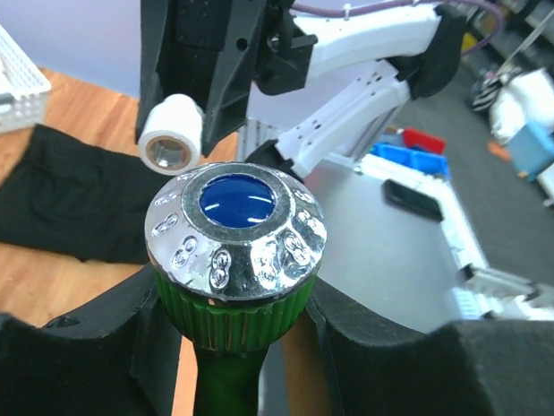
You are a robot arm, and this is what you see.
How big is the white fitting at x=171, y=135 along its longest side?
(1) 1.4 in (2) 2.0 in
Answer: 2
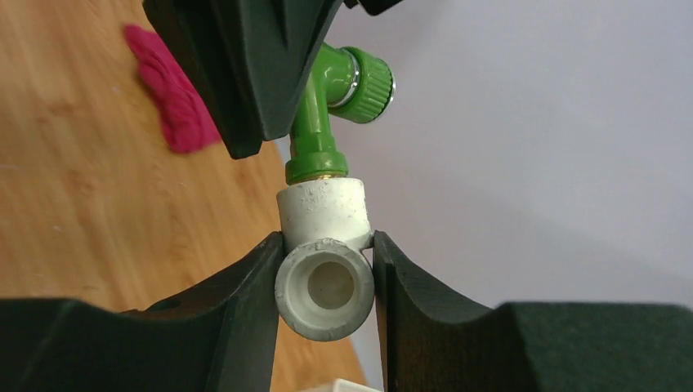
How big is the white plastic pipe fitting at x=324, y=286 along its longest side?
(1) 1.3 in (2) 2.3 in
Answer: 2
